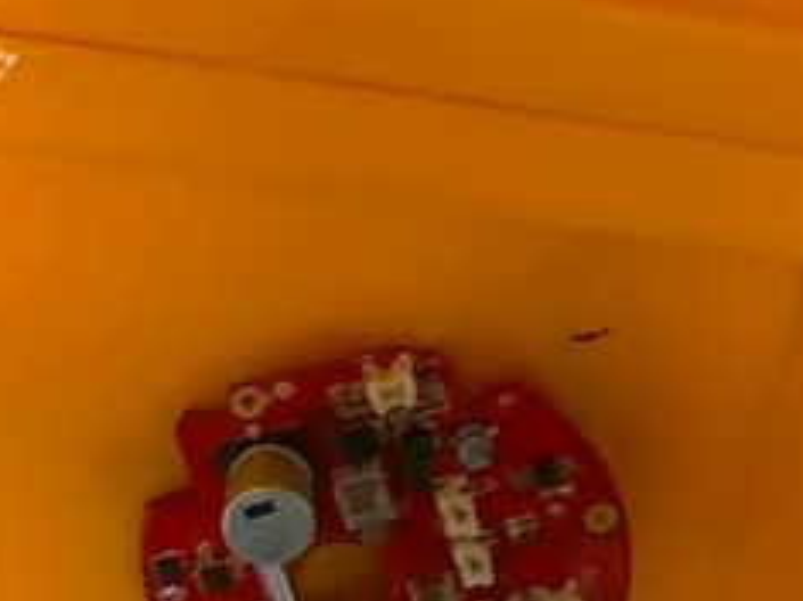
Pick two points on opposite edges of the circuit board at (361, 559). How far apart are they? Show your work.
Actual span: about 9.1 cm
Opposite edges: (145, 577), (628, 537)
Apparent span = sqrt((628 - 145)^2 + (577 - 537)^2) = 485 px
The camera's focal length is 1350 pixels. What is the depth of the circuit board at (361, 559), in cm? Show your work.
Depth = focal length * actual span / apparent span = 1350 * 9.1 / 485 = 25.3 cm
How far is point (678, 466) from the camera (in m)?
0.266
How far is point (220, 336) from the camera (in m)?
0.247
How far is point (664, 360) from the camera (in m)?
0.259
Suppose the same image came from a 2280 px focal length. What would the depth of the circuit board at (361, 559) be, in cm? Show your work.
Depth = focal length * actual span / apparent span = 2280 * 9.1 / 485 = 42.8 cm
